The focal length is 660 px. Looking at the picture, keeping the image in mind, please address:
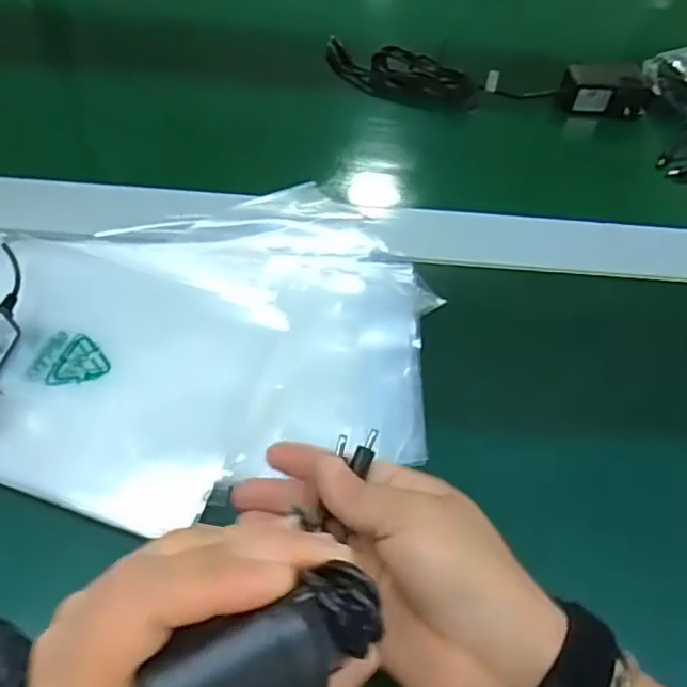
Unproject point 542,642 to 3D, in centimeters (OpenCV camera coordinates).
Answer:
(6.9, 10.3, 22.6)

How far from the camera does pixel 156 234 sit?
431mm

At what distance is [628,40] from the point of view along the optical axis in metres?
1.284

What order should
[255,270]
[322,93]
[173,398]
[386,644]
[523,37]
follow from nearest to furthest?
1. [386,644]
2. [173,398]
3. [255,270]
4. [322,93]
5. [523,37]

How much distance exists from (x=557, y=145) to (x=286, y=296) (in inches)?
13.90

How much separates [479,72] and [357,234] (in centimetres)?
103.1

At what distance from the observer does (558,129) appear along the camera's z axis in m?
0.603

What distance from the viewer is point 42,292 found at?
382mm

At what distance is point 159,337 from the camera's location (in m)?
0.379

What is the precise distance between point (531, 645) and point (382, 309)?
22.8cm

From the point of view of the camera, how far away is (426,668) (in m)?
0.237

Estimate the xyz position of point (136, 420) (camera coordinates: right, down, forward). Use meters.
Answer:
(-0.110, 0.041, 0.348)

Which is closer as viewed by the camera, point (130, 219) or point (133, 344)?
point (133, 344)

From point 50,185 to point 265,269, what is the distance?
0.200 metres

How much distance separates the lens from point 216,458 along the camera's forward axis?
0.340m

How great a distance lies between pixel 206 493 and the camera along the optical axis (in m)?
0.326

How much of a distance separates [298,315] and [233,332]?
40 millimetres

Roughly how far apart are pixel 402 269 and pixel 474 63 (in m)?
1.048

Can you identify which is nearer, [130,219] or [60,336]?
[60,336]

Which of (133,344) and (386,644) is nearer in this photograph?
(386,644)

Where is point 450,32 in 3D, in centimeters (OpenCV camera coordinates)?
(21.2, -61.4, 129.4)

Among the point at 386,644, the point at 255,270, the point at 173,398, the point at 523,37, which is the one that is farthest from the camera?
the point at 523,37

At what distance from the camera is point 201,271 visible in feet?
1.326
